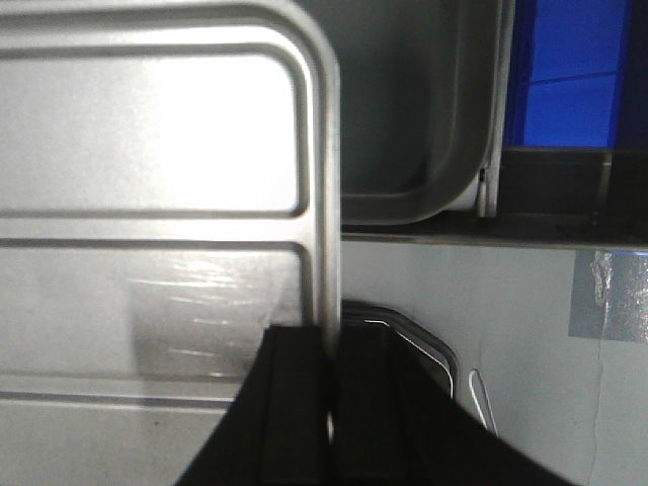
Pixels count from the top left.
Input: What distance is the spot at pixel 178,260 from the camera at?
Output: About 12.8 centimeters.
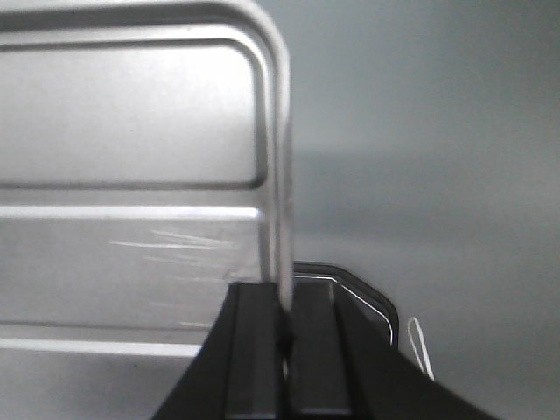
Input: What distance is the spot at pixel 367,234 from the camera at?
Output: About 97.9 centimeters.
